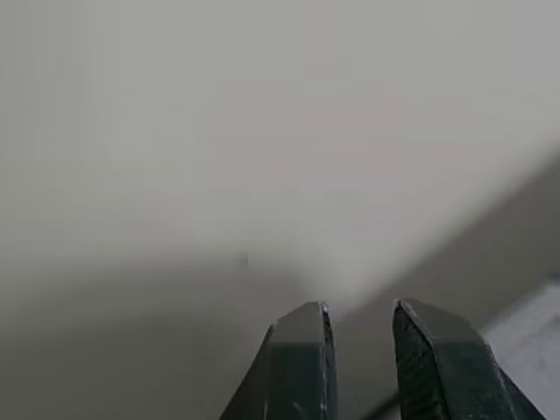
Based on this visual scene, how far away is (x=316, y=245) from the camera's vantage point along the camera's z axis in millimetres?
132

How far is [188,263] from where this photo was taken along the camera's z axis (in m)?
0.122

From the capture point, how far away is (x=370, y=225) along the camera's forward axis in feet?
0.453

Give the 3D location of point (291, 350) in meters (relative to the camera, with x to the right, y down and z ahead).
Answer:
(0.001, 0.017, 0.078)

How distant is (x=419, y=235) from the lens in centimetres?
14.1

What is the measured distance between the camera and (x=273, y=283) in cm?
12.6

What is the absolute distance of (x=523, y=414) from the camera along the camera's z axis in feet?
0.221

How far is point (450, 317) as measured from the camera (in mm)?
86

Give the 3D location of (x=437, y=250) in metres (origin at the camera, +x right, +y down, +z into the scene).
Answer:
(0.035, 0.009, 0.141)

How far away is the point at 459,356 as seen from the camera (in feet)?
0.243

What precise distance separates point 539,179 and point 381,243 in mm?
49

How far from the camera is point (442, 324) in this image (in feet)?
0.272

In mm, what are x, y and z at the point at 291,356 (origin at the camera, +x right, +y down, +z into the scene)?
(1, 18, 76)
